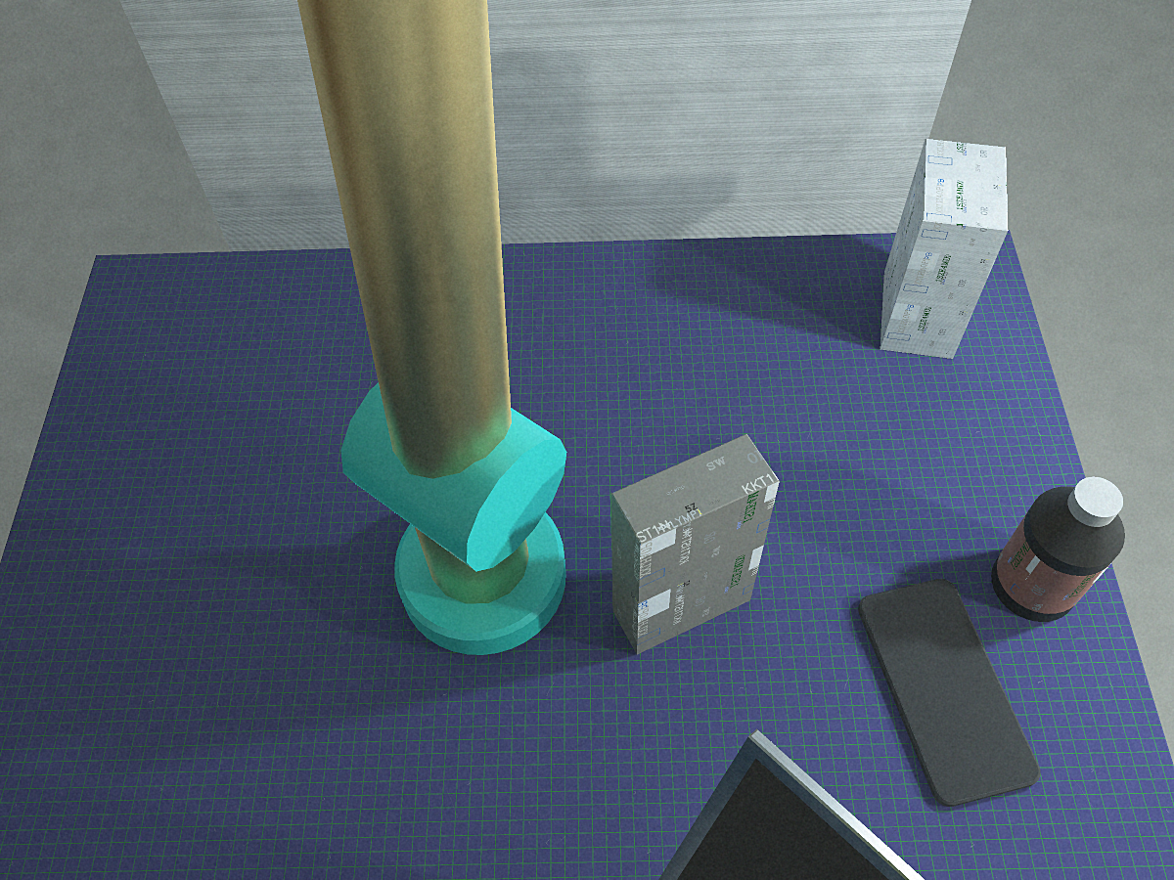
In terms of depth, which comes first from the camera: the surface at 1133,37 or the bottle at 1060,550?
the bottle at 1060,550
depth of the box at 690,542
0.664 m
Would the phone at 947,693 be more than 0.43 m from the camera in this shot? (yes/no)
yes
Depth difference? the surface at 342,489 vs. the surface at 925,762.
0.137 m
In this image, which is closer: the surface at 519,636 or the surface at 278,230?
the surface at 519,636
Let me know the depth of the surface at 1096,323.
1.877 m
